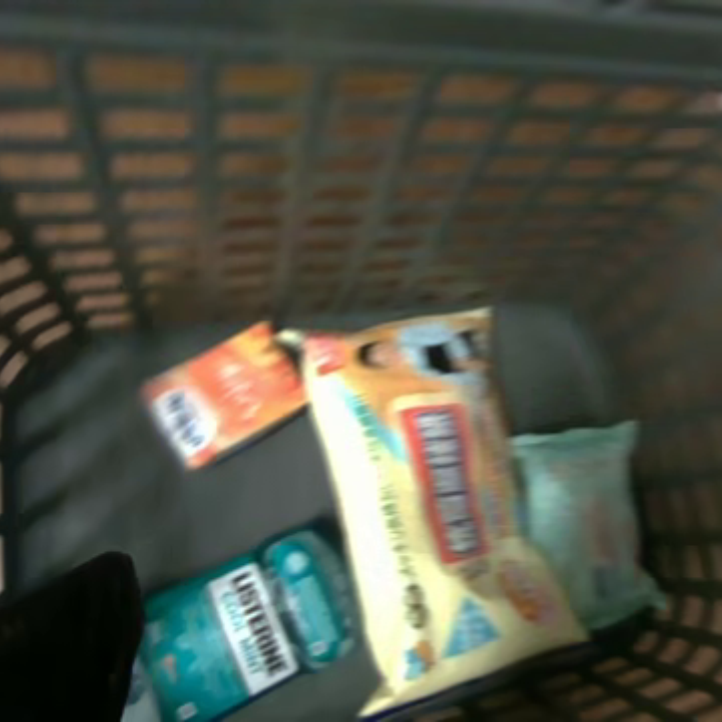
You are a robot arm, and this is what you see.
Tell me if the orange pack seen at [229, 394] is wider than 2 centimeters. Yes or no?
Yes.
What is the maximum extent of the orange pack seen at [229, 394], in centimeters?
That's around 7.4 centimeters.
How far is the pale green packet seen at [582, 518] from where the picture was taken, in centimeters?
That's 38.8 centimeters.
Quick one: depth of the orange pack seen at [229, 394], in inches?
Depth: 13.8 inches.
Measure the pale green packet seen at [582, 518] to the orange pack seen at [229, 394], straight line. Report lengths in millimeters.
Just about 215 millimeters.
